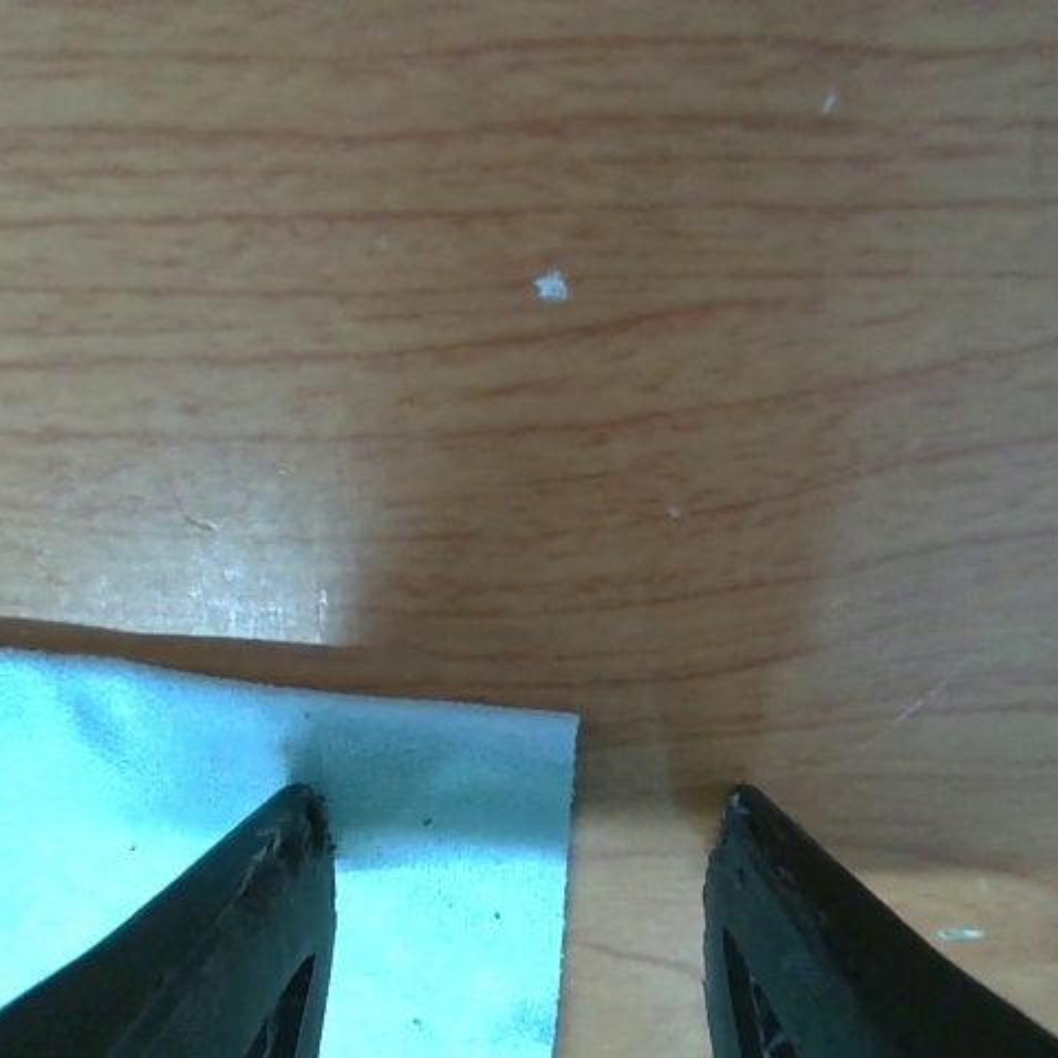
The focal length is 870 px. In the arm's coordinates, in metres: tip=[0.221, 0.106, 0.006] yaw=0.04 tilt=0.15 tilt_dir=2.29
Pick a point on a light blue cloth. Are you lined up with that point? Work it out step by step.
Light blue cloth: at (3, 799)
Going straight down, the gripper lands at: (517, 816)
Error right in the image ≈ -0.060 m
Error up in the image ≈ -0.001 m
Image right, in the arm's axes = (cos(yaw), sin(yaw)) = (cos(0.04), sin(0.04)) = (0.999, 0.040)
Image up, in the arm's axes = (-sin(yaw), cos(yaw)) = (-0.040, 0.999)
Move = error right × image right + error up × image up = -0.060 × (0.999, 0.040) + (-0.001) × (-0.040, 0.999) = (-0.060, -0.003) m
New position = tip + move = (0.221, 0.106) + (-0.060, -0.003) = (0.161, 0.103) m
Distance to move = √((-0.060)² + (-0.003)²) = 0.060 m
Lined up (within 0.02 m)? 0.060 ≥ 0.02, so no
